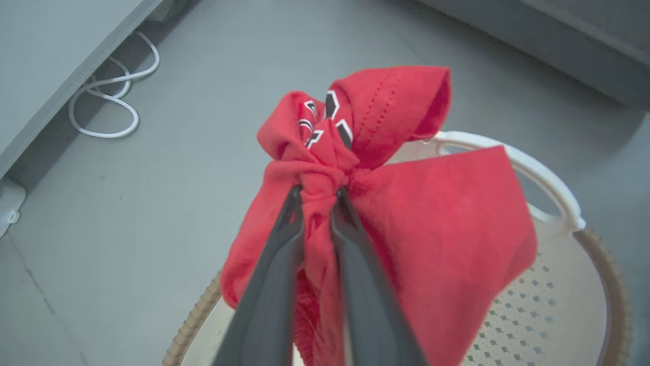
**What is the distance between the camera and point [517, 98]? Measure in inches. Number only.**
13.9

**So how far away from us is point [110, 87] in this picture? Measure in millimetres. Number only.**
429

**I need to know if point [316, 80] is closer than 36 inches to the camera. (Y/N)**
Y

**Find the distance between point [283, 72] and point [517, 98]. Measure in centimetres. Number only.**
35.6

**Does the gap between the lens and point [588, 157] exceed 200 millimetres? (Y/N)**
Y

